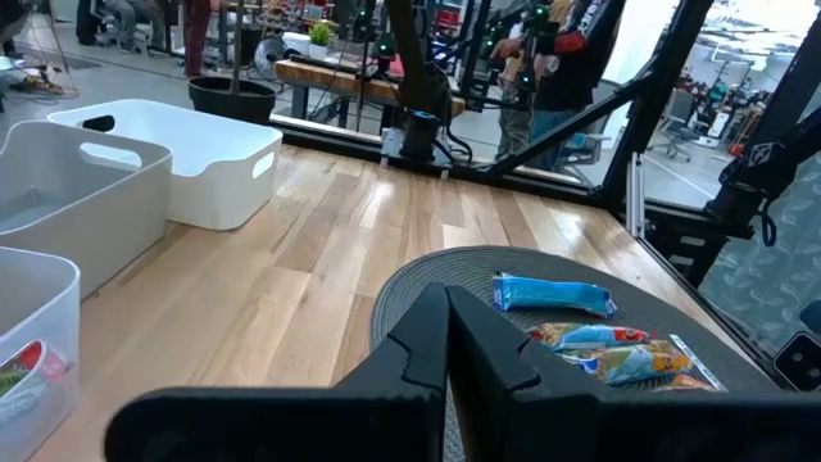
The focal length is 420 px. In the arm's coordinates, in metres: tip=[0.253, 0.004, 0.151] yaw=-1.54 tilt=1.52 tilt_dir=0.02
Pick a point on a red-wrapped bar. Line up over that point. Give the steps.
Red-wrapped bar: at (31, 366)
Going straight down, the gripper lands: below the image
Gap right in the image ≈ -0.172 m
Gap up in the image ≈ 0.059 m
Image right, in the arm's axes = (cos(yaw), sin(yaw)) = (cos(-1.54), sin(-1.54)) = (0.031, -1.000)
Image up, in the arm's axes = (-sin(yaw), cos(yaw)) = (1.000, 0.031)
Move = gap right * image right + gap up * image up = -0.172 * (0.031, -1.000) + 0.059 * (1.000, 0.031) = (0.054, 0.174) m
New position = tip + move = (0.253, 0.004) + (0.054, 0.174) = (0.307, 0.178) m
Length of the move = sqrt(0.054^2 + 0.174^2) = 0.182 m
Lined up before the move (within 0.02 m)? 0.182 >= 0.02, so no
